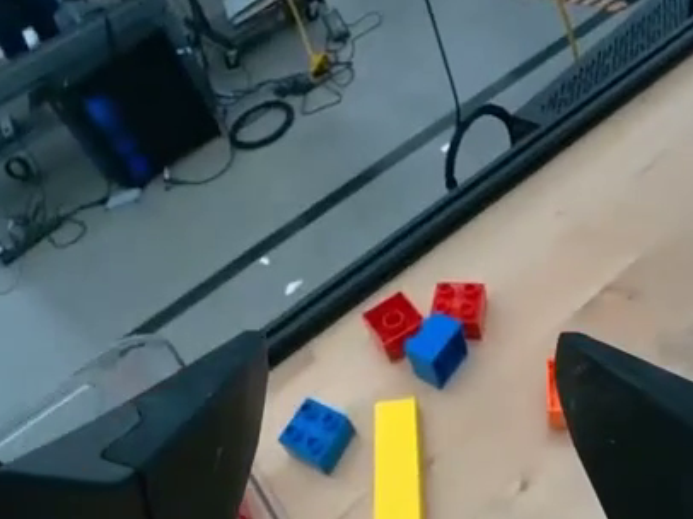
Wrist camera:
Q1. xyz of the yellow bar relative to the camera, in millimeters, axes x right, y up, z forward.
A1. (21, -109, 298)

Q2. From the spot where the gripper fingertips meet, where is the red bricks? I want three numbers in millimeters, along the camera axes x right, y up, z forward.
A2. (53, -5, 237)

